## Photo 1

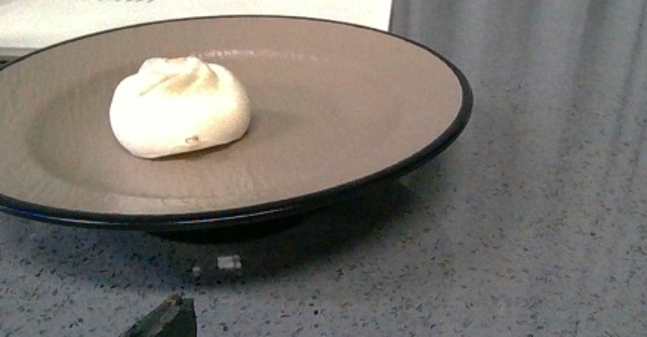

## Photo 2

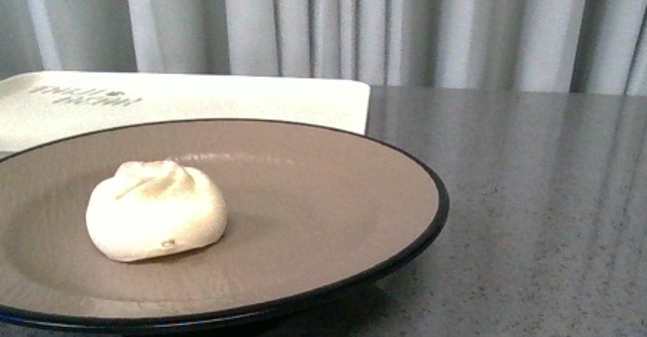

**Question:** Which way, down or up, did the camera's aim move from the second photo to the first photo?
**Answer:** down

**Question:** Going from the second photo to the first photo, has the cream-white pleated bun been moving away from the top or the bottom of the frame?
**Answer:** the bottom

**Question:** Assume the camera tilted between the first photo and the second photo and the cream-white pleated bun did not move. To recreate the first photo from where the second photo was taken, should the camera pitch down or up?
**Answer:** down

